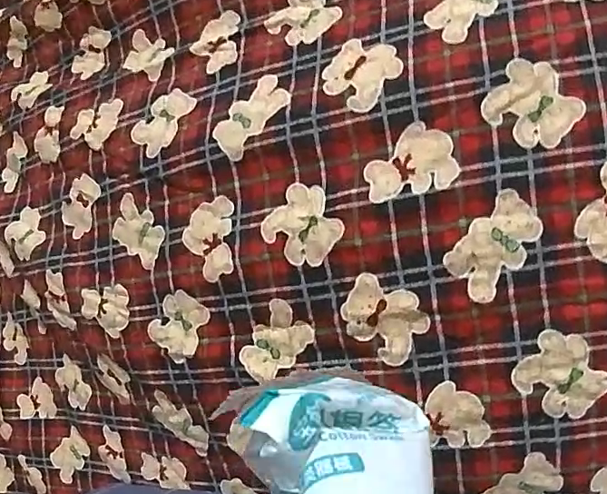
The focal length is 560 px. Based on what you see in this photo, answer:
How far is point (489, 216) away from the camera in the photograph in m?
0.41

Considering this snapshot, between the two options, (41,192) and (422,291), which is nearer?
(422,291)

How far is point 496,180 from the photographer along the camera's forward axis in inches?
15.88

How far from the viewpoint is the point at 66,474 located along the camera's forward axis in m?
0.69

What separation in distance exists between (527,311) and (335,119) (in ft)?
0.72

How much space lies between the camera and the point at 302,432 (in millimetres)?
111

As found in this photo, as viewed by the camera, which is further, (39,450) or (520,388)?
(39,450)

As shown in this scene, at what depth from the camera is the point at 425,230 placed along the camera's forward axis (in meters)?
0.43

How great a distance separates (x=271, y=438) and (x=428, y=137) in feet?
1.17

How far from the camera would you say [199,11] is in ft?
1.86

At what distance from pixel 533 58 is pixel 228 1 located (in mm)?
316

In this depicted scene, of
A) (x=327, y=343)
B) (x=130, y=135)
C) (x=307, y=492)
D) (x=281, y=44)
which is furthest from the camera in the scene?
(x=130, y=135)

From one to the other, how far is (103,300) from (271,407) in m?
0.51

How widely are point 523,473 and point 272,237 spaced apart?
0.29 m

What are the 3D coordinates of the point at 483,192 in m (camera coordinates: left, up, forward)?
(-0.132, 0.046, 0.408)

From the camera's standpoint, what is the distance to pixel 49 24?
674mm

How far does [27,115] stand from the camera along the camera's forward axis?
675 millimetres

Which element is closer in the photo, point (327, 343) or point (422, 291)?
point (422, 291)

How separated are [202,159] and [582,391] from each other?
1.275 ft

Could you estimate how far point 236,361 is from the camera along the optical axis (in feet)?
1.66

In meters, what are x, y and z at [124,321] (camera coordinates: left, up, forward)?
(0.191, -0.071, 0.574)

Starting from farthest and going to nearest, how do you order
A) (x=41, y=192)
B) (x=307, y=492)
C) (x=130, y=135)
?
1. (x=41, y=192)
2. (x=130, y=135)
3. (x=307, y=492)

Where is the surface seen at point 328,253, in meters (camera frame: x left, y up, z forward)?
(-0.021, -0.006, 0.460)
